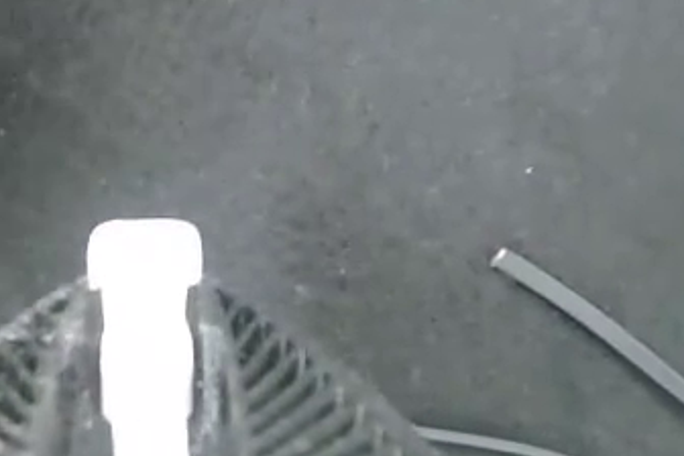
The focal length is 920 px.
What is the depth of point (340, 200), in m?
0.189
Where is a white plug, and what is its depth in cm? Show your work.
Location: (145, 261)
Edge pixels: (102, 377), (192, 377)
Size in the image = 192 - 102 = 90 px
Actual size ≈ 1.2 cm
Depth = focal length × actual size / size in the image = 920 × 1.2 / 90 = 12.3 cm
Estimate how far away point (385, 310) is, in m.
0.191
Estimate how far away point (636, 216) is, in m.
0.198
